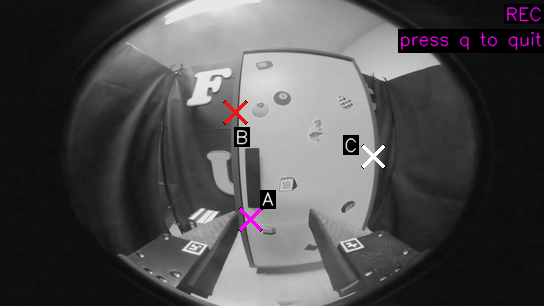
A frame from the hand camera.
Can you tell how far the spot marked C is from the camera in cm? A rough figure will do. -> approx. 30 cm
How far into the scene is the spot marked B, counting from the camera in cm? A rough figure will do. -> approx. 31 cm
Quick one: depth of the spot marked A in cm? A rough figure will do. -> approx. 32 cm
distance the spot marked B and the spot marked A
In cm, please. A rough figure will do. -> approx. 31 cm
